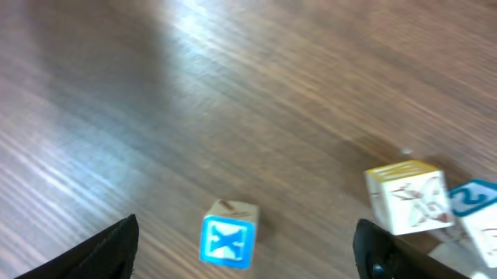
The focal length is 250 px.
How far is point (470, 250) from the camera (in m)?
0.138
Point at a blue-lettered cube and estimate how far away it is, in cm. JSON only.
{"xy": [475, 203], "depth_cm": 13.1}
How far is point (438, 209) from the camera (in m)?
0.127
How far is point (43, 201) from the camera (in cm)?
19.9
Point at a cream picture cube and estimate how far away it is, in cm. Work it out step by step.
Pixel: (405, 197)
Edges: (372, 206), (446, 189)
Span in the image = √((446 − 372)² + (206 − 189)²) = 76 px
Real span ≈ 4.1 cm
Depth = focal length × real span / span in the image = 250 × 4.1 / 76 = 13.5 cm
